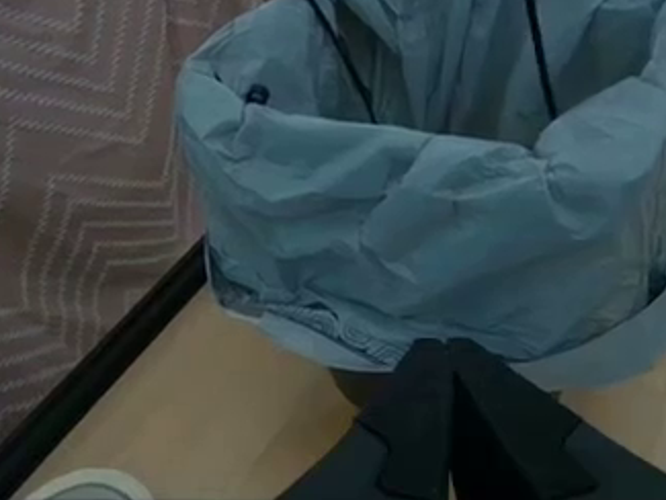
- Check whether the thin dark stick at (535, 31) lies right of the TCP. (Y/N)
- Y
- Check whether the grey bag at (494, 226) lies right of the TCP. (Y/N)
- Y
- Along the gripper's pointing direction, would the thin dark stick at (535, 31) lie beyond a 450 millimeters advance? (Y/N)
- N
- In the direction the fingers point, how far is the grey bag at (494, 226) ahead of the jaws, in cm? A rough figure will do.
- 10 centimeters
